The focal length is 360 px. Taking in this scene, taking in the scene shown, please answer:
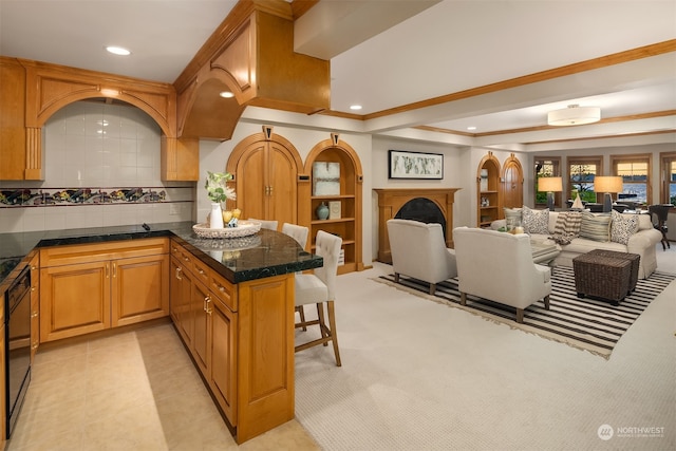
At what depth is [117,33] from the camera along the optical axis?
8.20ft

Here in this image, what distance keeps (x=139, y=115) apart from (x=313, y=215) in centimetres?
266

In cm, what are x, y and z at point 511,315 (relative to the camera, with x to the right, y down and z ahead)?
(181, 94, 378)

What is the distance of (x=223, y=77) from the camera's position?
2.51 meters

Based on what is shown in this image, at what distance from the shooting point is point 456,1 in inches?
86.6

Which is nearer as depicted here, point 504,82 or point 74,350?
point 74,350

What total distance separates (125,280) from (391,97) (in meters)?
3.52

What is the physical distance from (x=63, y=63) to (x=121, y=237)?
60.9 inches

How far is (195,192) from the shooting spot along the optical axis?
13.7 feet

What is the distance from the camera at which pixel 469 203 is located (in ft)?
25.8

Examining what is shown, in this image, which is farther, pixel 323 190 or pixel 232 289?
pixel 323 190

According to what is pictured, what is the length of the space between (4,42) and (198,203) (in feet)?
6.63

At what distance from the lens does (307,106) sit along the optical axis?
238 cm

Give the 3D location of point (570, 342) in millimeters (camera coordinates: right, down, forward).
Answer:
(2008, 1011, 3127)

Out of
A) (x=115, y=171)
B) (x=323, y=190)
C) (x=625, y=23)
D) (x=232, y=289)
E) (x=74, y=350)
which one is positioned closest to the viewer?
(x=232, y=289)

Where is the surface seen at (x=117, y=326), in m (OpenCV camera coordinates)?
(-1.98, 0.91, 3.26)

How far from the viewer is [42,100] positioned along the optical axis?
3100mm

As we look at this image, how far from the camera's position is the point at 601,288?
4.13 meters

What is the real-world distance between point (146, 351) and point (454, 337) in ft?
8.72

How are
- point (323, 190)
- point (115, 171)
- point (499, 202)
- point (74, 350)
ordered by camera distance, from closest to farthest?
point (74, 350), point (115, 171), point (323, 190), point (499, 202)

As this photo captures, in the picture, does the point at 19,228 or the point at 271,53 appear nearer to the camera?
the point at 271,53

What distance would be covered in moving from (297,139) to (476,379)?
373 cm

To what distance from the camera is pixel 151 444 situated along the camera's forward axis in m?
1.95
